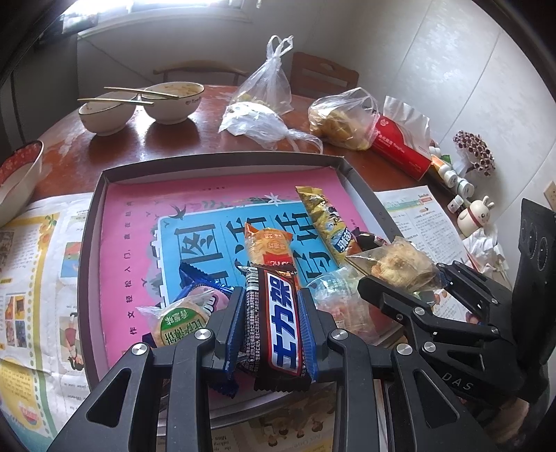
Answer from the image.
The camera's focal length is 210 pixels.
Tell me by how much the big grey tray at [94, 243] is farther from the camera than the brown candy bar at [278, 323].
The big grey tray at [94, 243] is farther by 0.029 m.
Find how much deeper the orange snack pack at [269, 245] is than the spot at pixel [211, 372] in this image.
The orange snack pack at [269, 245] is 0.092 m farther back.
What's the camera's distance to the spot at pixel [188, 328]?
It's about 0.097 m away.
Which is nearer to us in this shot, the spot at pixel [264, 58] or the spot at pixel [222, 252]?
The spot at pixel [222, 252].
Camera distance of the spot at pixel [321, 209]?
It's roughly 0.208 m from the lens.
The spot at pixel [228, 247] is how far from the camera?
The depth is 0.184 m.
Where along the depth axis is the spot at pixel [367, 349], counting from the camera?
About 0.068 m.
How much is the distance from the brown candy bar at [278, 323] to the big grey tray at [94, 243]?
Around 0.159 m.
